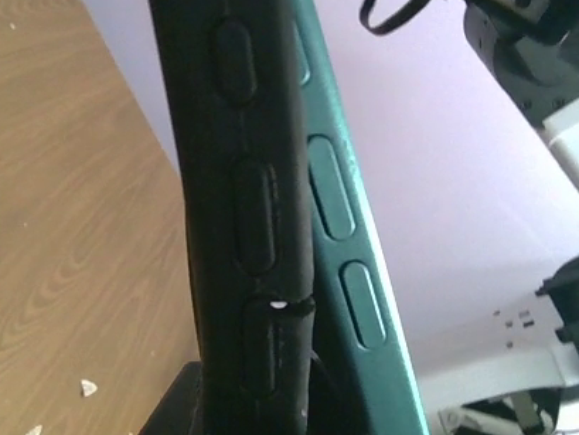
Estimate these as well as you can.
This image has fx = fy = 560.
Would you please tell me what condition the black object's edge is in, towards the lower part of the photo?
Cracked, with a small gap
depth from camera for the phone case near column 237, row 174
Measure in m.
0.050 m
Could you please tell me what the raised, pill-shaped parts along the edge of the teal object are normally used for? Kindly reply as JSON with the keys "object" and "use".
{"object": "side buttons", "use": "pressed to control a device, such as changing its volume"}
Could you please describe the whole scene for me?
The edges of a black object and a teal object, which look like a phone and its case or two phones, stand side by side close to the camera. A brown wood-grain surface with a few small pale bits on it is on the left, and a plain pale lavender surface is behind. Parts of some black and white equipment show at the right side.
